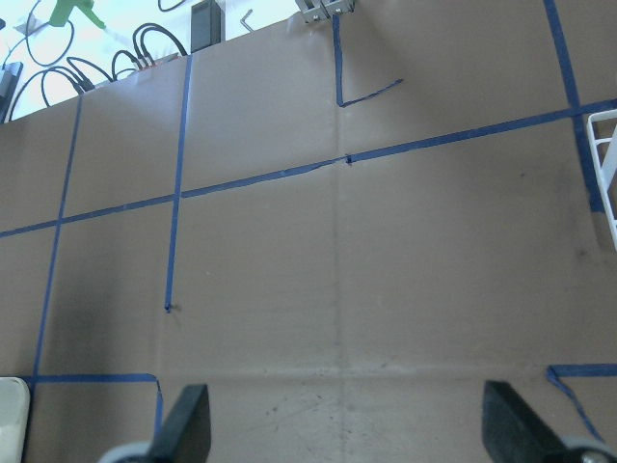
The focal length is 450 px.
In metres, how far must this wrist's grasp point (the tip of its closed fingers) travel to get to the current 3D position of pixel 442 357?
0.29

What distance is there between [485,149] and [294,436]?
14.00 inches

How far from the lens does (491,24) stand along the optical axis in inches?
19.53

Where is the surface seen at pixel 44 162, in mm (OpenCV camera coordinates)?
(-475, -117, 785)

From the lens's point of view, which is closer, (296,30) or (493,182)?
(493,182)

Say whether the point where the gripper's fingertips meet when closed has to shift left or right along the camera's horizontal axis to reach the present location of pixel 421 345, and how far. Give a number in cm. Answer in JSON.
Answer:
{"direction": "right", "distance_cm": 9.4}

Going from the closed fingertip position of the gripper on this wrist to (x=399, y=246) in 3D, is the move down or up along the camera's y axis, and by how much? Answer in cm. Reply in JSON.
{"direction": "up", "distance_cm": 4.1}

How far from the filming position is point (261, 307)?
1.699 feet

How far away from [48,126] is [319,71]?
0.54 meters

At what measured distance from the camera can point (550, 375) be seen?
1.247 feet

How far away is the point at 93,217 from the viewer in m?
0.69

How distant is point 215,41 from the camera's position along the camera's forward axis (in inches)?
29.82

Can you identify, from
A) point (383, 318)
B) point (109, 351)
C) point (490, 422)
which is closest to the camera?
point (490, 422)

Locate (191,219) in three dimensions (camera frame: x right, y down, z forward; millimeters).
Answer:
(-165, -13, 602)

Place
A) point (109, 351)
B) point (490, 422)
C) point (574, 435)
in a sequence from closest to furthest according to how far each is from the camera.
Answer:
point (490, 422) → point (574, 435) → point (109, 351)

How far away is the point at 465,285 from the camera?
1.413 feet

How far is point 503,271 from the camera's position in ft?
1.38

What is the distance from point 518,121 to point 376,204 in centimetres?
16.6

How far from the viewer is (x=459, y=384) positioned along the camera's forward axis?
1.340 feet

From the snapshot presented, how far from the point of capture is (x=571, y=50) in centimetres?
45.0

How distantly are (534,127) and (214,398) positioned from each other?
45.1 centimetres

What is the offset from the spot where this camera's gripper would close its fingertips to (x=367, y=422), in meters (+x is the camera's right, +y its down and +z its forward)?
(0.041, 0.128, 0.273)

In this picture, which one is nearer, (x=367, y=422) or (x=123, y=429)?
(x=367, y=422)

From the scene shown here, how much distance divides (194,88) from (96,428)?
0.49 metres

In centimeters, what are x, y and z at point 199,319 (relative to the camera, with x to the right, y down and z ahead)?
(-14.2, 11.2, 55.0)

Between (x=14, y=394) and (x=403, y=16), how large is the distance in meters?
0.73

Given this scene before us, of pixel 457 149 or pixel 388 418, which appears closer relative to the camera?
pixel 388 418
